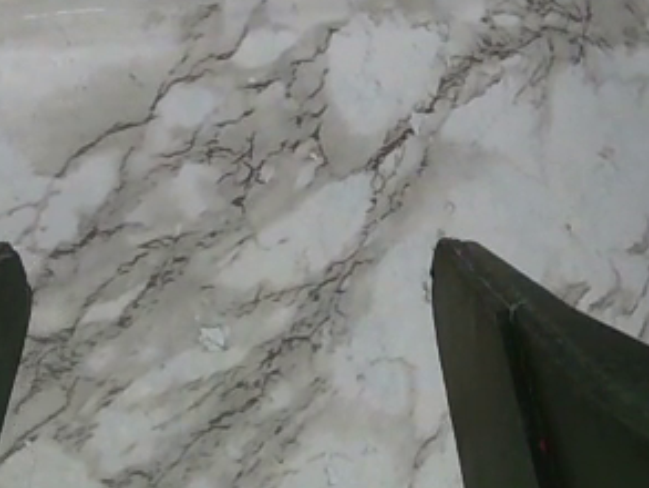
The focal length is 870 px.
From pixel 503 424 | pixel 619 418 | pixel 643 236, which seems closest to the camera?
pixel 619 418

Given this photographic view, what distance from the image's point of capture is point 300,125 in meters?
0.297

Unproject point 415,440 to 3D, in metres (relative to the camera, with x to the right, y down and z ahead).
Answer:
(0.033, 0.071, 0.328)

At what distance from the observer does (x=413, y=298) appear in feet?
1.086

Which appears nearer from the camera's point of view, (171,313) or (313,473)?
(171,313)

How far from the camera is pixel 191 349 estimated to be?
26.4 centimetres

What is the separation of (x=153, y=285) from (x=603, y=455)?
0.190 meters

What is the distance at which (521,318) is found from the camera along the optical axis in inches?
4.25

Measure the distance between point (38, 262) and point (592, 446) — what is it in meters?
0.180

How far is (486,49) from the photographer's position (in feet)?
1.210

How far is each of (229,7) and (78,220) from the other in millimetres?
89

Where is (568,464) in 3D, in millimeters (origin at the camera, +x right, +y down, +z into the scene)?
(24, 22, 91)

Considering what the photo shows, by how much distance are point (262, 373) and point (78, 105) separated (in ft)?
0.338

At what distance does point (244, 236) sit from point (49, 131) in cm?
7.3

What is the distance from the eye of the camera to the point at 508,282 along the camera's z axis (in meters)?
0.123

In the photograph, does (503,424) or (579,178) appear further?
(579,178)

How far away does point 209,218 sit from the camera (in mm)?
270

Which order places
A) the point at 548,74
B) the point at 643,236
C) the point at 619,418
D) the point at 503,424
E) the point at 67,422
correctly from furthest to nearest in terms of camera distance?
1. the point at 643,236
2. the point at 548,74
3. the point at 67,422
4. the point at 503,424
5. the point at 619,418

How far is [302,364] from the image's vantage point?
0.962 feet

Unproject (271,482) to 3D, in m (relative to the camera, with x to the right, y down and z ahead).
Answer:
(-0.017, 0.075, 0.283)

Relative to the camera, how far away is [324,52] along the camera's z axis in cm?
30.6

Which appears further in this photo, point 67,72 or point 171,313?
point 171,313

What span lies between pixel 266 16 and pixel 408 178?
0.279 feet
